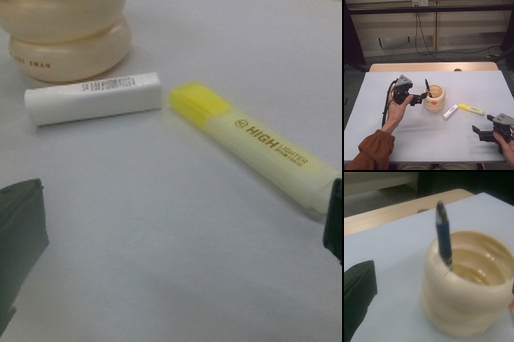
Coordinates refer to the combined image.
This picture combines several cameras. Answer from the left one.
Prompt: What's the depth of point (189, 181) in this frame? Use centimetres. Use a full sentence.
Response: From where the picture was taken, point (189, 181) is about 16.6 cm away.

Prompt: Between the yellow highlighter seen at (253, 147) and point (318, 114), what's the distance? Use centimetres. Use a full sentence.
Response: A string stretched from the yellow highlighter seen at (253, 147) to point (318, 114) would measure 6.7 cm.

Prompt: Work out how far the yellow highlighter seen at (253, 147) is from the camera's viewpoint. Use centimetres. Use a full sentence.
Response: From the lens, the yellow highlighter seen at (253, 147) is about 16.6 cm away.

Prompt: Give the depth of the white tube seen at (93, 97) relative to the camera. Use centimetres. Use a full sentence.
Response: Looking through the camera, the white tube seen at (93, 97) is about 19.6 cm away.

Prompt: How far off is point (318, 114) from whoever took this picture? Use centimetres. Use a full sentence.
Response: The distance between the camera and point (318, 114) comes out to 20.2 cm.

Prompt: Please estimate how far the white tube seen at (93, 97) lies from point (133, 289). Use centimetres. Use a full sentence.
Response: Between the white tube seen at (93, 97) and point (133, 289), the distance is 12.3 cm.

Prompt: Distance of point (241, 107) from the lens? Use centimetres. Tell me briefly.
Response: Point (241, 107) has a depth from the camera of 21.2 cm.

